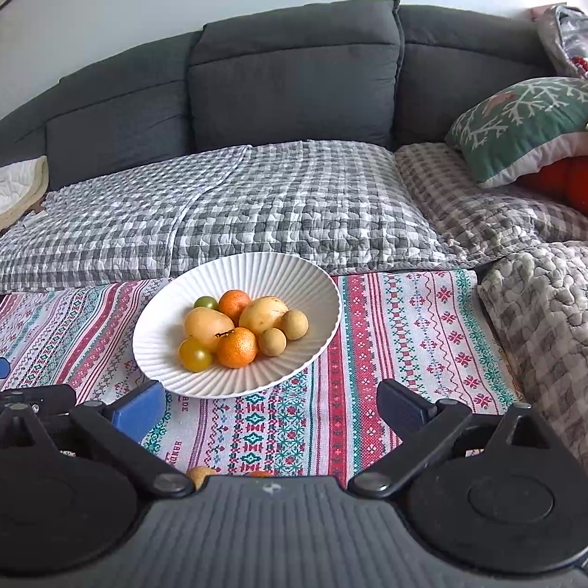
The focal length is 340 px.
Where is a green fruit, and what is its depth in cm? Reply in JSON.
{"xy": [205, 301], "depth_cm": 35.6}
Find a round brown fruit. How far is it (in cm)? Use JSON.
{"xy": [272, 342], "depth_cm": 29.3}
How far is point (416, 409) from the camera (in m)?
0.10
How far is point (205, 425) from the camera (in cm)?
27.7
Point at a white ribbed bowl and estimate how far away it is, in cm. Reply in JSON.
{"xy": [290, 278], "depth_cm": 37.4}
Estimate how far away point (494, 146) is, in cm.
36.3
